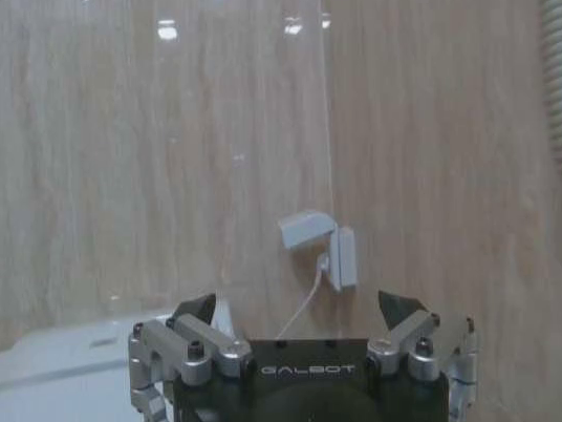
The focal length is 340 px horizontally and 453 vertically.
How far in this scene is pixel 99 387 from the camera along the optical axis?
0.44 metres

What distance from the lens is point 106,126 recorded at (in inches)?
30.31

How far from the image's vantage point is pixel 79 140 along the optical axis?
76.2 centimetres

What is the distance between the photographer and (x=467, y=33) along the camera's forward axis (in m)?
0.33

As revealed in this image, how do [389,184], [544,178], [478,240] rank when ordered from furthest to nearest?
[389,184], [478,240], [544,178]

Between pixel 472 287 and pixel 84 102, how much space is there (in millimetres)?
810

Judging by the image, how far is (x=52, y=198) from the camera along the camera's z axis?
749mm

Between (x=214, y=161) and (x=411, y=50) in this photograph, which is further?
(x=214, y=161)

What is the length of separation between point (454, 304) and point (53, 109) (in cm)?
84.2

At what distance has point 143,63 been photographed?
78.5 cm

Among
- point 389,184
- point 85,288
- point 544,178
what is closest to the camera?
point 544,178

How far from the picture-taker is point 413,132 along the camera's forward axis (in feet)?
1.47

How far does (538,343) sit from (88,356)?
551mm

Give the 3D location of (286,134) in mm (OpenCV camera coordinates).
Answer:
(15, -137, 798)

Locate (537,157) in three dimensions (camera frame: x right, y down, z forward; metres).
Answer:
(0.201, -0.031, 0.258)

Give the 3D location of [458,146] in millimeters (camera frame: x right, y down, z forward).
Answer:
(190, -52, 354)

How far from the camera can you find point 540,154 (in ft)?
0.84

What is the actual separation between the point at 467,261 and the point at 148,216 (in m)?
0.65

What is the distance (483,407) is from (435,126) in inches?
9.18

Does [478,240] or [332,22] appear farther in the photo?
[332,22]

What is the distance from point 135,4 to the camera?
78.9 cm

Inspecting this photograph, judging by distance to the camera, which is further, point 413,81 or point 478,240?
point 413,81

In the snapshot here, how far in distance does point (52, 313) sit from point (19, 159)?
0.27 m
